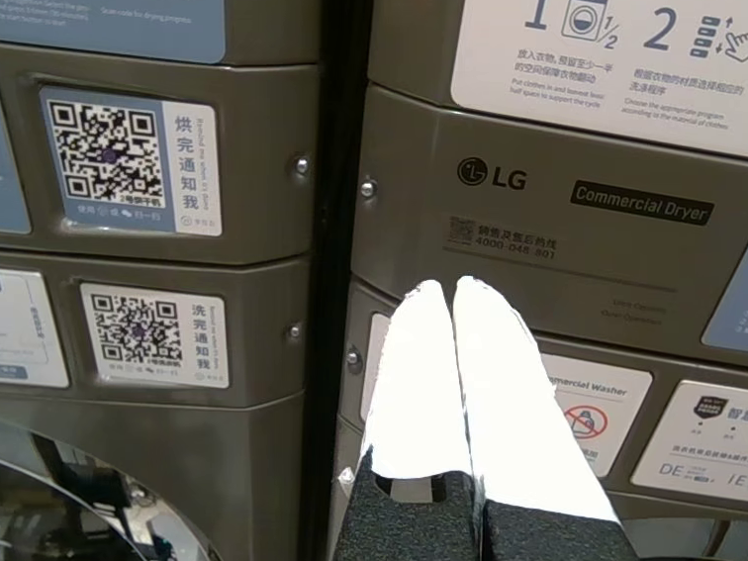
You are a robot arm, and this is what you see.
How much jaw opening does the QR sticker at (106, 140) require?
6.2 centimetres
How much jaw opening does the white instruction label at (154, 328) require?
9.8 centimetres
In terms of distance to the camera, which is greater: the QR sticker at (106, 140) or the white instruction label at (154, 328)?
the white instruction label
